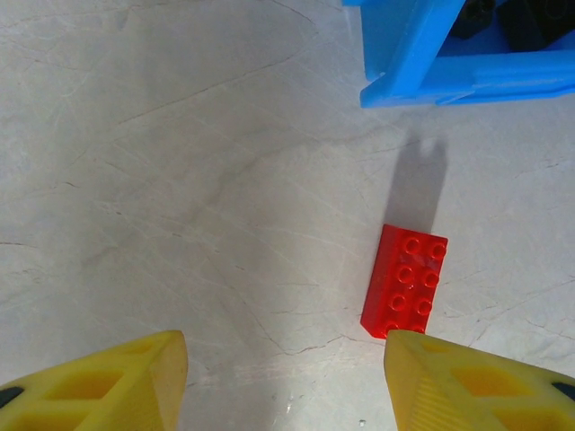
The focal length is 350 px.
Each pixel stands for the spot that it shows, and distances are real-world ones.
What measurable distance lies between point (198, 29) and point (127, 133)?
0.066 meters

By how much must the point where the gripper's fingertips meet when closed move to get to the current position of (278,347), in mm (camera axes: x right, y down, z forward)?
(-3, 43, 116)

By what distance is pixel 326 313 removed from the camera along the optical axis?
21.1 centimetres

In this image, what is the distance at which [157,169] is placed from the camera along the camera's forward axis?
0.616 ft

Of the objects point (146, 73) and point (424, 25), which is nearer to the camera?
point (424, 25)

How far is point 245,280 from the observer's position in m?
0.201

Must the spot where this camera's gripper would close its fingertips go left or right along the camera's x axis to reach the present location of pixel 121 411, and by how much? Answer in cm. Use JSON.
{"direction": "left", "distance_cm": 2.8}

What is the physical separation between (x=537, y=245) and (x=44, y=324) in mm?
300

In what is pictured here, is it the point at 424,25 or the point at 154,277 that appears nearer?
the point at 424,25

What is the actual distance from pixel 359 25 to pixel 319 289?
15.2 cm

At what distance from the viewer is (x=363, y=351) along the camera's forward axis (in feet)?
0.712

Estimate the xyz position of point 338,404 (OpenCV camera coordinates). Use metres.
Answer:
(0.035, 0.117, 0.218)

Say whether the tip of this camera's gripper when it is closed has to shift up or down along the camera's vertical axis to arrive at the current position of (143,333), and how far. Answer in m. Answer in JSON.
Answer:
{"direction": "down", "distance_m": 0.030}

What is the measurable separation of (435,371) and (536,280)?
215 millimetres

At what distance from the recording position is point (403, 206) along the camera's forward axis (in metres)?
0.211

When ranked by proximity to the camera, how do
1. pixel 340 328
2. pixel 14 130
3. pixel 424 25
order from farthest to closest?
pixel 340 328
pixel 14 130
pixel 424 25

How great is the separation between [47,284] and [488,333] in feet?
0.876

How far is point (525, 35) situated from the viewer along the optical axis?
7.74 inches

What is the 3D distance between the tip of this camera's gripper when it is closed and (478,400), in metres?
0.047

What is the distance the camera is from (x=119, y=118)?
7.18 inches

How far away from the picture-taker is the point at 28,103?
0.175 meters

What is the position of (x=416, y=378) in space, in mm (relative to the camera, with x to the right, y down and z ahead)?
(28, 34, 73)

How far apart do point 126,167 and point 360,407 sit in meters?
0.200

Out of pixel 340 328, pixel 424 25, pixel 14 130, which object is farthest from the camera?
pixel 340 328

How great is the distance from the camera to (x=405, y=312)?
0.195 metres

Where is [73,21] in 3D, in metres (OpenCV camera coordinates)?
(-0.105, -0.098, 0.174)

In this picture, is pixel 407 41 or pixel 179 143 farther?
pixel 179 143
